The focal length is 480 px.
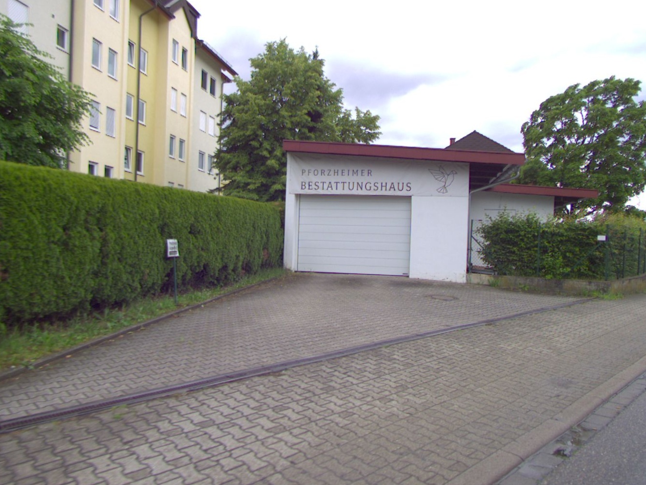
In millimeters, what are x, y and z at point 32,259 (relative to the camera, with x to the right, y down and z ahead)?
(-3199, 178, 5060)

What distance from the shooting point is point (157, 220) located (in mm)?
7873

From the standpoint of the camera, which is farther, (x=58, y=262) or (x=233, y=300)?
(x=233, y=300)

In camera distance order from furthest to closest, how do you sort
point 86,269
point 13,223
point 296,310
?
point 296,310, point 86,269, point 13,223

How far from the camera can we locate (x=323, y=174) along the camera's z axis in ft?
50.8

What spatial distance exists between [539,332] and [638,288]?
996 cm

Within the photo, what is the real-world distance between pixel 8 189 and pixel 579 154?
27916 millimetres

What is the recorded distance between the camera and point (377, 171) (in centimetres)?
1521

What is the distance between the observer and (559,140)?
2840cm

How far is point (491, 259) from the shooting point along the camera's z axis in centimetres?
1496

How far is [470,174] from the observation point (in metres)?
17.4

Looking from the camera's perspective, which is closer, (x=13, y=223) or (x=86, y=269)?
(x=13, y=223)

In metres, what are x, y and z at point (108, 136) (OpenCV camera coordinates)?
(-10.54, -4.97, 22.89)

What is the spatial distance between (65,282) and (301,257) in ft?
34.4

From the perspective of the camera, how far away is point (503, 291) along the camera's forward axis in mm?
13189

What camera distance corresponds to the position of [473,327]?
806 centimetres

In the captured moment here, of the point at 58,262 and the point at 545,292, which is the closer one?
the point at 58,262

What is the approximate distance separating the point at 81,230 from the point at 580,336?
25.0 feet

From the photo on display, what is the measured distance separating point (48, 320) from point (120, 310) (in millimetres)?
1073

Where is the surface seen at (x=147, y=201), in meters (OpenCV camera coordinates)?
(-2.83, -0.64, 7.55)

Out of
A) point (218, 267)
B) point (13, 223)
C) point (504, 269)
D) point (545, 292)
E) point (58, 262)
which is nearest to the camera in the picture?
point (13, 223)

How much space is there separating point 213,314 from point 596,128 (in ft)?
93.4

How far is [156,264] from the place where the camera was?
7906mm
